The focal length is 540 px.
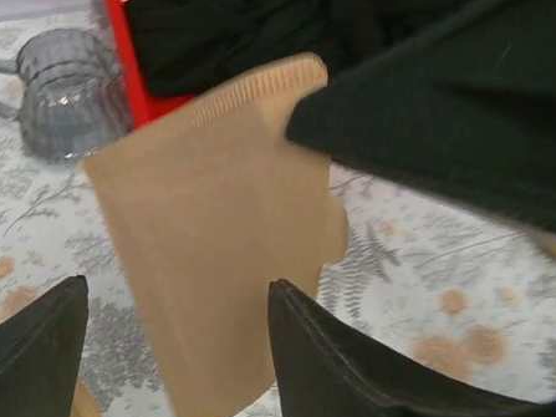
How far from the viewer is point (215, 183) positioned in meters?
0.16

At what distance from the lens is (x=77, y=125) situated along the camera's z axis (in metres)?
0.45

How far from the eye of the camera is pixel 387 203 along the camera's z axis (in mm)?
505

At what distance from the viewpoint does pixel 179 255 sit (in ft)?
0.54

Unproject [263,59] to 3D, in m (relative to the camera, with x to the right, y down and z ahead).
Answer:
(-0.016, -0.145, 0.527)

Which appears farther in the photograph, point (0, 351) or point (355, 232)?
point (355, 232)

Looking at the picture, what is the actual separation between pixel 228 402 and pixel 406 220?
14.02 inches

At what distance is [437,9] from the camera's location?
0.53 meters

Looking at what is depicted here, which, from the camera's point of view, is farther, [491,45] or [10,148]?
[10,148]

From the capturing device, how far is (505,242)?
50.1 centimetres

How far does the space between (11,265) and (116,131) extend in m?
0.15

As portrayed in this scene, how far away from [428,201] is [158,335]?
1.271ft

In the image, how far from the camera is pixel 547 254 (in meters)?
0.50

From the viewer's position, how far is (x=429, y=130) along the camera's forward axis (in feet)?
0.43

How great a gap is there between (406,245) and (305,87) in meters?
0.36

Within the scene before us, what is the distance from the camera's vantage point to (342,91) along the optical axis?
0.461 ft

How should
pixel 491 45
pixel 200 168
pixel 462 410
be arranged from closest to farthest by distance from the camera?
pixel 462 410 < pixel 491 45 < pixel 200 168

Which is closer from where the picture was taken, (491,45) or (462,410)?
(462,410)

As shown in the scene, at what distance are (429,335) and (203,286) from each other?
323 millimetres

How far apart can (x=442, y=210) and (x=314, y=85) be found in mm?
386

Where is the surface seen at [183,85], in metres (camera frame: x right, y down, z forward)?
(-0.092, -0.119, 0.513)

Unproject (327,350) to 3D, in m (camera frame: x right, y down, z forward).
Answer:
(0.008, 0.025, 0.096)

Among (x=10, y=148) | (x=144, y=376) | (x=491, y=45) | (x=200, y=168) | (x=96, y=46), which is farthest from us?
(x=10, y=148)
